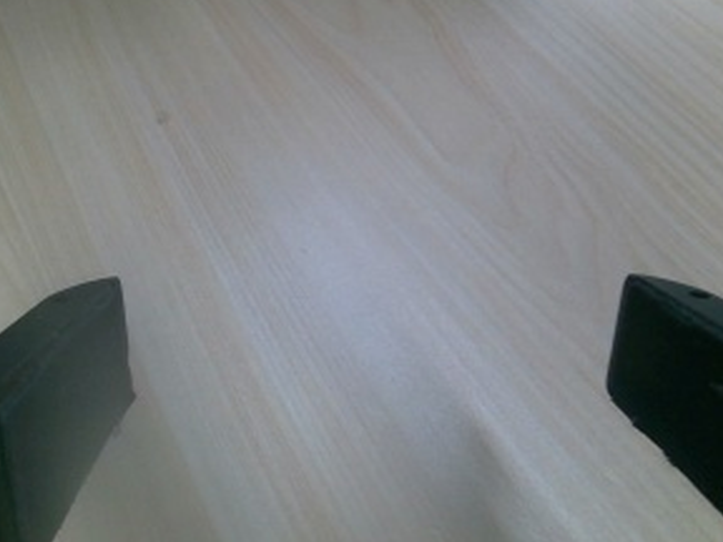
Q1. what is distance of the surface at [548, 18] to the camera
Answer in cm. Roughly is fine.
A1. Roughly 22 cm

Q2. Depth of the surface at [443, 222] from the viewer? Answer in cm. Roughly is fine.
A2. Roughly 19 cm

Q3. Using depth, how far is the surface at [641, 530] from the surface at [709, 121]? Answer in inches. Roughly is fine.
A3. Roughly 6 in

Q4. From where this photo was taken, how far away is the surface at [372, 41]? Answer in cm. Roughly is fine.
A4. Roughly 22 cm

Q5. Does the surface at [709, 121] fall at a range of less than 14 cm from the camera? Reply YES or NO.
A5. NO

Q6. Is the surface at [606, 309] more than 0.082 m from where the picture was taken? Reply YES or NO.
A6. YES

